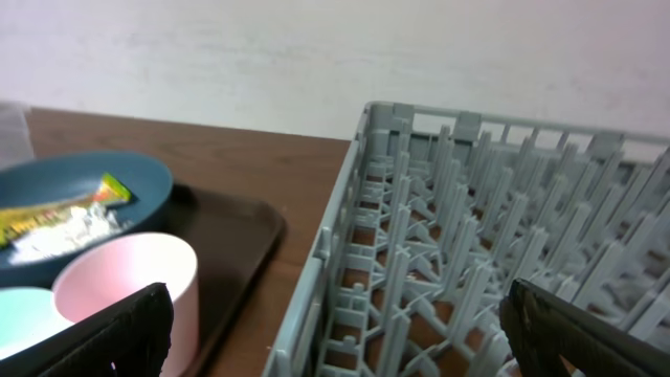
how far is the hand from the pinkish cup at (x=140, y=260) at the finger tips
(Unit: cm)
Answer:
19.0 cm
